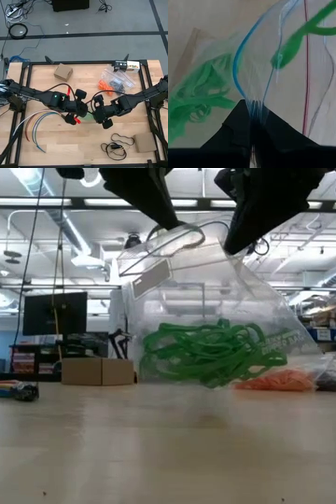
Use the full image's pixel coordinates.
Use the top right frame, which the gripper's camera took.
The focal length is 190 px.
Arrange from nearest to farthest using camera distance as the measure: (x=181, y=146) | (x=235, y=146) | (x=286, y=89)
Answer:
1. (x=235, y=146)
2. (x=181, y=146)
3. (x=286, y=89)

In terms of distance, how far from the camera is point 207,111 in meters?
0.240

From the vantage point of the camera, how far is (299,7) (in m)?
0.332

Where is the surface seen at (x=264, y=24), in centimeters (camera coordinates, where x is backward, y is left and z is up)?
(-29.6, -1.9, 9.1)

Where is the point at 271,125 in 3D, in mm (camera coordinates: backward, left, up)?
(-75, -7, -16)

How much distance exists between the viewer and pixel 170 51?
227mm

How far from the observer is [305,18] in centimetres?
33.7

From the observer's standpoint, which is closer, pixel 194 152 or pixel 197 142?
pixel 194 152

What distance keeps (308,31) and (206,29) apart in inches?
7.08

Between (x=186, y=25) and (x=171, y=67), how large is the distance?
0.058m

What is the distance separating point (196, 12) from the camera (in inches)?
9.70

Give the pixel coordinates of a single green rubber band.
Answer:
(314, 25)

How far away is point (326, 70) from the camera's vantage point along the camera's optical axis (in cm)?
35.0

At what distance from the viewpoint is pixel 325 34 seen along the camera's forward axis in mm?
355

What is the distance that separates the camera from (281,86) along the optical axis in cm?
30.2

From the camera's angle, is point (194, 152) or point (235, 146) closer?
point (194, 152)

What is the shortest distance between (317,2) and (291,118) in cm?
21.2

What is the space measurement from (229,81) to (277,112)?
0.295 feet
